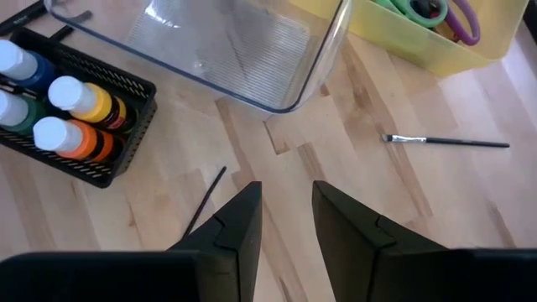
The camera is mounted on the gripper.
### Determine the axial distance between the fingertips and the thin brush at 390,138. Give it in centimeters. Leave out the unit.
21.3

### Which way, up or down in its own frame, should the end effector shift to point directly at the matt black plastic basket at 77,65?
up

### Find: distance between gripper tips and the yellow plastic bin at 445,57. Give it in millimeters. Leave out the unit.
286

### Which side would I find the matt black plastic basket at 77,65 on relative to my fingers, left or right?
left

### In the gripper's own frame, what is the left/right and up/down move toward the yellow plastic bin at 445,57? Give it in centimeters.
18.2 to the right; 4.6 up

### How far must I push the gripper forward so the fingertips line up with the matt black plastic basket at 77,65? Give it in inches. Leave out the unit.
8.1

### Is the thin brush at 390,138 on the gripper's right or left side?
right

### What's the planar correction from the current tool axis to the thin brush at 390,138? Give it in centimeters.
13.5 to the right; 4.6 down

